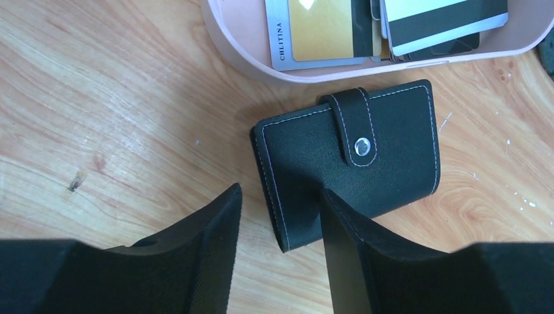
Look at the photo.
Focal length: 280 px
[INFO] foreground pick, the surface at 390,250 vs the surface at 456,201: The surface at 390,250.
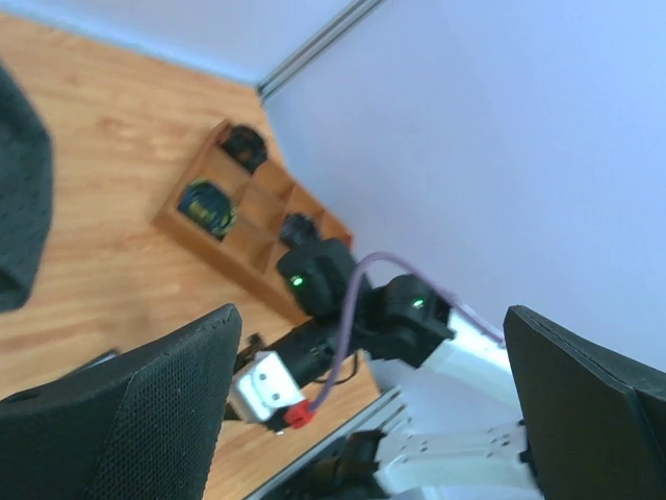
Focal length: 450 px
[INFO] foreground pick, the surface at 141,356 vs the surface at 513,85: The surface at 141,356.
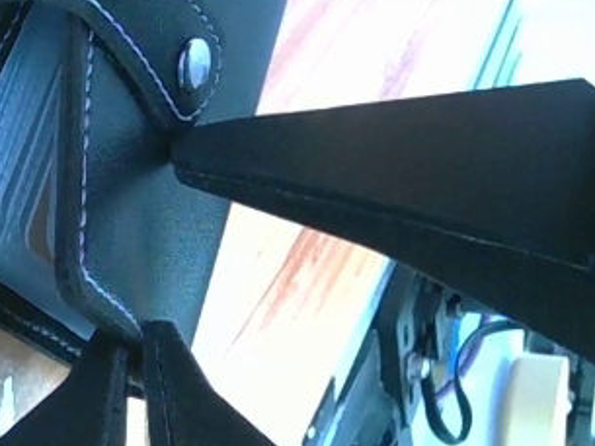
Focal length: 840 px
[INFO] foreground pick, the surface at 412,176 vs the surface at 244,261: The surface at 412,176.
